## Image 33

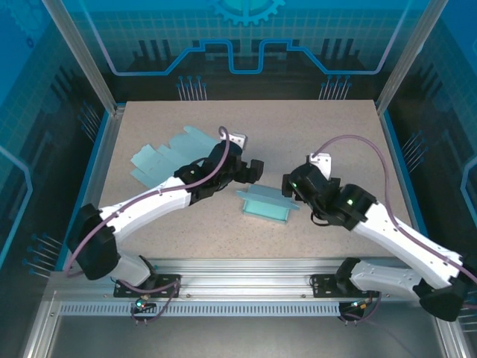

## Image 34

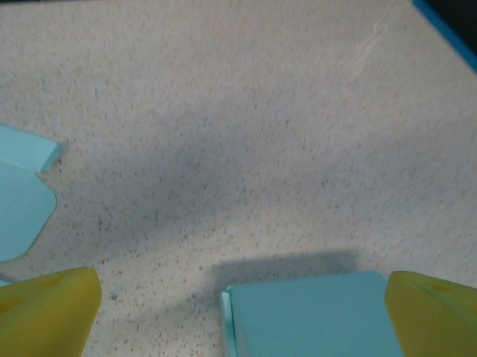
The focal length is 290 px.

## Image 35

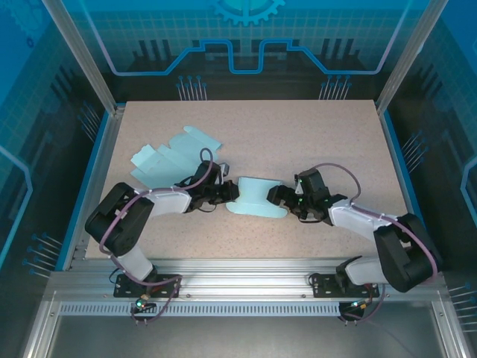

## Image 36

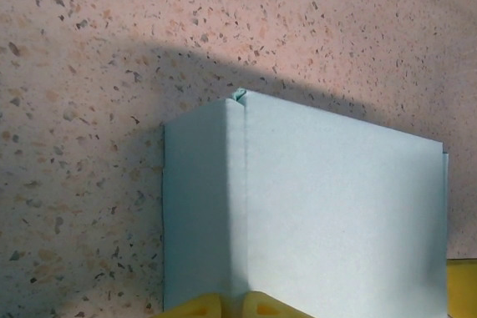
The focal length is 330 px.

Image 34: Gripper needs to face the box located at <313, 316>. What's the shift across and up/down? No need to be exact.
5 cm right, then 12 cm down
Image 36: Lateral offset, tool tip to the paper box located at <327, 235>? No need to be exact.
3 cm right
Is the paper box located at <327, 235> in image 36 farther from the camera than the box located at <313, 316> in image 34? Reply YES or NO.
NO
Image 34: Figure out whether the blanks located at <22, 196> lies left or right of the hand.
left
